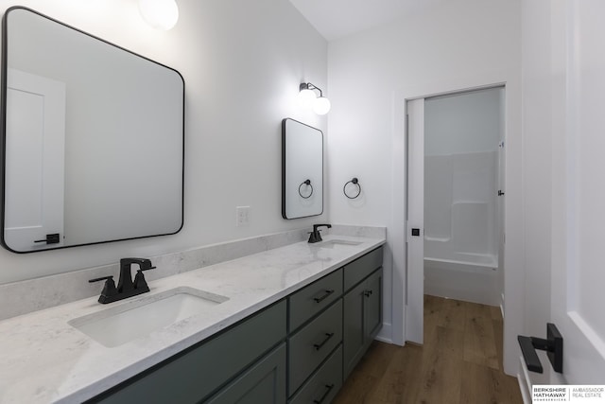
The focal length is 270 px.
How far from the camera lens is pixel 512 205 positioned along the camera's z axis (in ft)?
6.05

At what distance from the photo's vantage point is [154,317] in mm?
1025

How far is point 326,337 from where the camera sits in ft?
4.61

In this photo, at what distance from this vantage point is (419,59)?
2.20 m

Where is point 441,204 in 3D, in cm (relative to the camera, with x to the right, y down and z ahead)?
(183, 4, 361)

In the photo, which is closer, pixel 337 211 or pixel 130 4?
pixel 130 4

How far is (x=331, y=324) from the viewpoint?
4.77 ft

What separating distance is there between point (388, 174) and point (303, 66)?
3.72 ft

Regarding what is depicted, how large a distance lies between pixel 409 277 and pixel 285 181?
131cm

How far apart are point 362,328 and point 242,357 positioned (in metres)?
1.21

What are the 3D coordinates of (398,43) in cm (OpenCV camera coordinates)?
(80, -131, 228)

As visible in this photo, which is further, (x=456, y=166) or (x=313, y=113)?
(x=456, y=166)

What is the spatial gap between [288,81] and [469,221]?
2831 mm

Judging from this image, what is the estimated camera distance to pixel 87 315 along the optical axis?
853mm

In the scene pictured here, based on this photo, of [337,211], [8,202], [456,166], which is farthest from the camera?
[456,166]

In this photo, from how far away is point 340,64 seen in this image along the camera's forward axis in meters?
2.54

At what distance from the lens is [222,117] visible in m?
1.55

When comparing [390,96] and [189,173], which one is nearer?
[189,173]

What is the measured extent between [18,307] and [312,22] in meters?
2.55

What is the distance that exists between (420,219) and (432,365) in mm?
1060

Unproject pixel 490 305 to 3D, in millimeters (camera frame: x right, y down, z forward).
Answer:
(2002, 1099, 2930)

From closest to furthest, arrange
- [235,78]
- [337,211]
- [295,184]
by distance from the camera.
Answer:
[235,78]
[295,184]
[337,211]

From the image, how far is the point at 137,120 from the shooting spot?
1.15 metres
